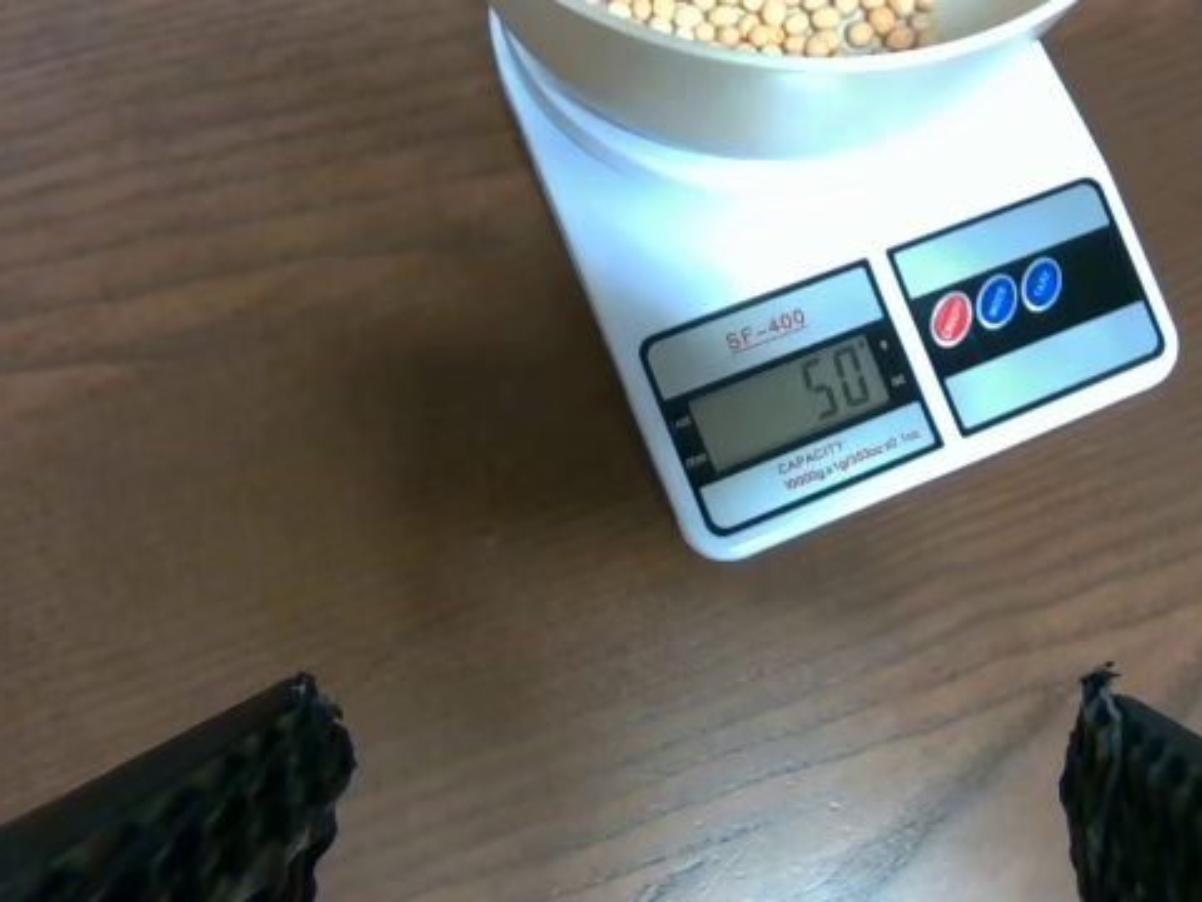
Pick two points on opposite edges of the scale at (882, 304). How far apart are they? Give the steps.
Real span ≈ 15.1 cm
Edges: (590, 297), (1074, 103)
Span in the image = √((1074 − 590)² + (297 − 103)²) = 521 px
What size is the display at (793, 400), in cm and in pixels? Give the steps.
Real span ≈ 5.1 cm
Edges: (701, 438), (878, 367)
Span in the image = √((878 − 701)² + (438 − 367)²) = 191 px
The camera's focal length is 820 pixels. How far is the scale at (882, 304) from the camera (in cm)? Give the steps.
Depth = focal length × real span / span in the image = 820 × 15.1 / 521 = 23.8 cm
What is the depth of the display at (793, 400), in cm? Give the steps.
Depth = focal length × real span / span in the image = 820 × 5.1 / 191 = 21.9 cm
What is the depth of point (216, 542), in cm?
21.5
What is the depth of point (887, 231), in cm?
22.3
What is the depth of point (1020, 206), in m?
0.228
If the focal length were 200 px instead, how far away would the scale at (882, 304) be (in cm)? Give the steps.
Depth = focal length × real span / span in the image = 200 × 15.1 / 521 = 5.8 cm
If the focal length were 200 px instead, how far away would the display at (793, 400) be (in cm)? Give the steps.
Depth = focal length × real span / span in the image = 200 × 5.1 / 191 = 5.3 cm
